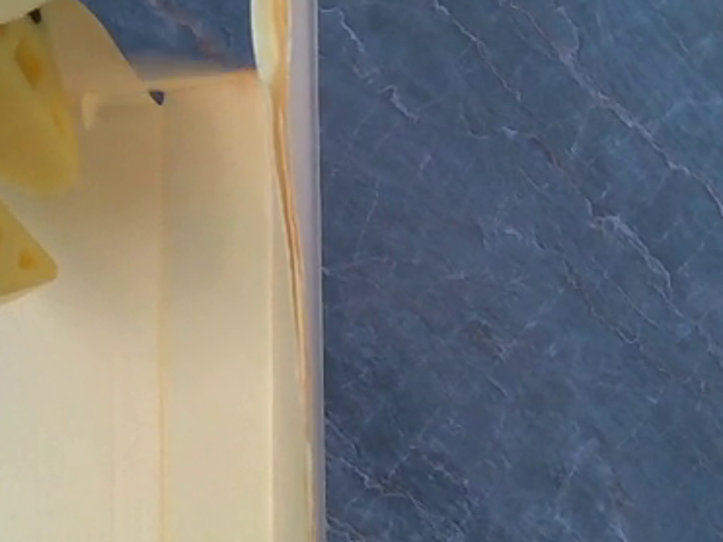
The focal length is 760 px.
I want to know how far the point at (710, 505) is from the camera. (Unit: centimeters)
28.2 centimeters
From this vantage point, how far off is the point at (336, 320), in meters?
0.261 meters
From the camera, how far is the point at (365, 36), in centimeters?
28.7 centimeters
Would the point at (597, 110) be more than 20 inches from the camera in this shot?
no
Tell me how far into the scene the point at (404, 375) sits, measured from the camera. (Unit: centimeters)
26.3 centimeters
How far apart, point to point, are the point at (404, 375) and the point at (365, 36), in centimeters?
12.5 centimeters
